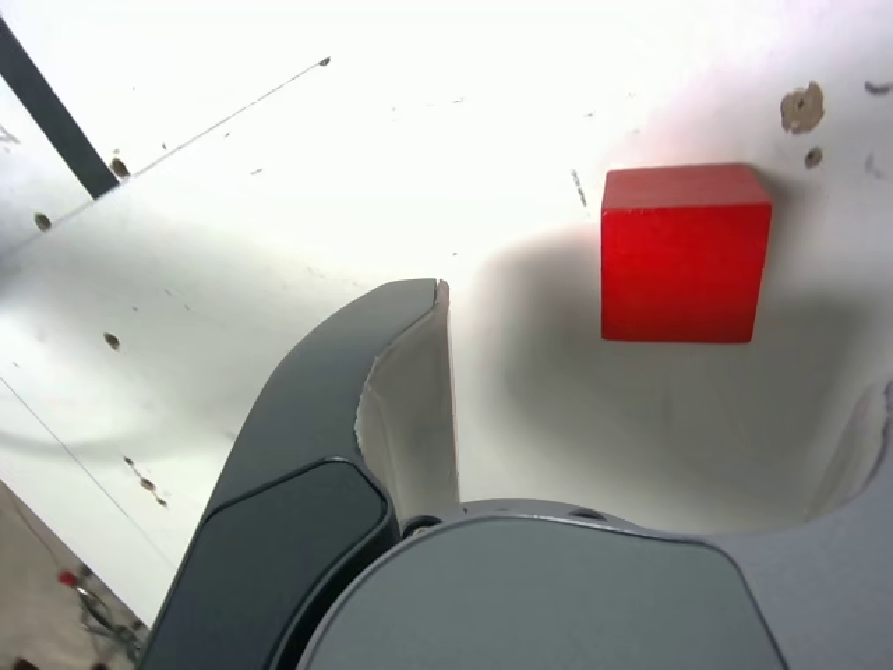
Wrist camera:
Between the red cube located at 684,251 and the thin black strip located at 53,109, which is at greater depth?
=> The thin black strip.
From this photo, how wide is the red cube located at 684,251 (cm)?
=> ~4.0 centimetres.
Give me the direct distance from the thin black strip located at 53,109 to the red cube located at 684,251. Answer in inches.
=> ~9.9 inches.
